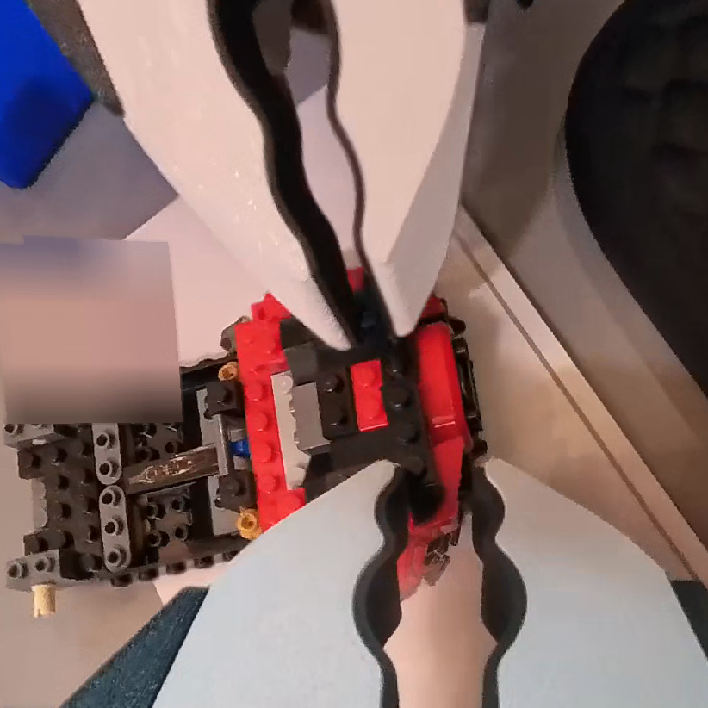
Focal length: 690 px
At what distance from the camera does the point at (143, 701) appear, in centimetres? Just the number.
7.5

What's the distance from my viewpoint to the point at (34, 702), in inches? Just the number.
7.6

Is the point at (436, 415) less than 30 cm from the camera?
yep

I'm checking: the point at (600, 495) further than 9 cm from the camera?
yep

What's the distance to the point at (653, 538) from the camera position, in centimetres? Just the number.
14.9

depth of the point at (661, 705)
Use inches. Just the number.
2.6

